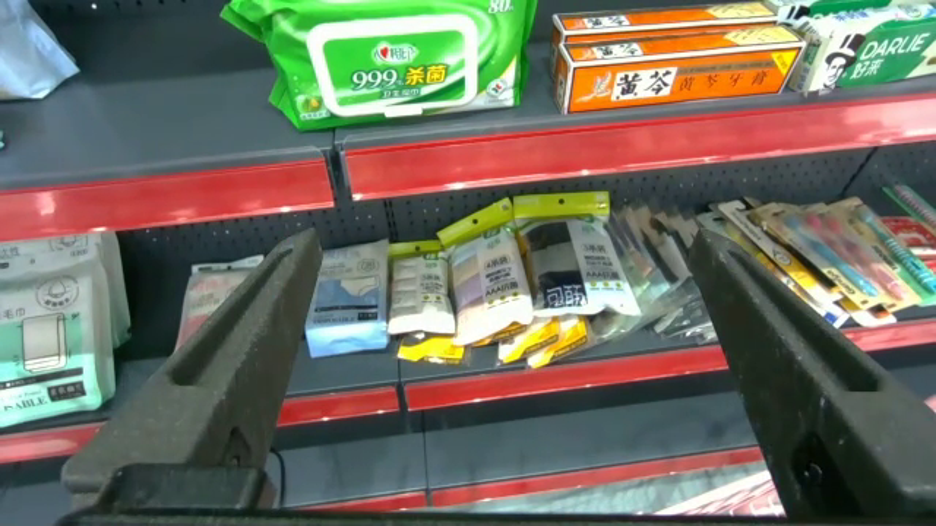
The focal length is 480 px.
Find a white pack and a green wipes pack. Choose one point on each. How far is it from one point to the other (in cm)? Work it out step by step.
White pack: at (420, 306), depth ≈ 70.8 cm
Green wipes pack: at (378, 59), depth ≈ 33.2 cm
Offset in the image plane ≈ 20.5 cm
Depth offset = 70.8 - 33.2 = 37.6 cm
Straight-line distance = √(offset in the image plane² + depth offset²) = √(20.5² + 37.6²) = 42.8 cm
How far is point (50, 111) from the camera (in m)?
0.42
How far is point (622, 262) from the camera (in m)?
0.73
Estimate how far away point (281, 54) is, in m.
0.34
